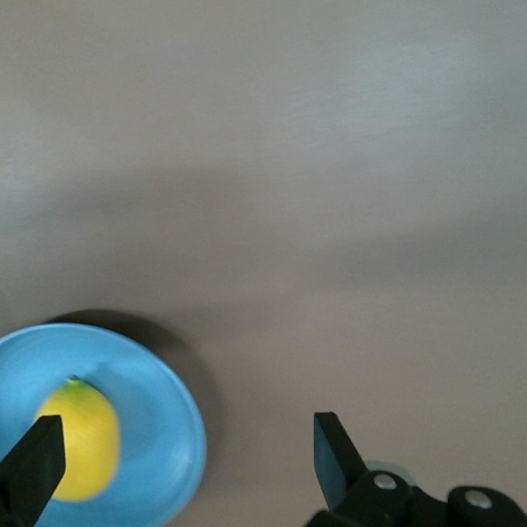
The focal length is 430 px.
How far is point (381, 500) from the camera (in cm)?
9.8
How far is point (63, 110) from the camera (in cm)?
28.8
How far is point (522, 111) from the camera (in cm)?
27.2
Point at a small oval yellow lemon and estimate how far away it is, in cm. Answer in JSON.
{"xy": [89, 417], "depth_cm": 29.9}
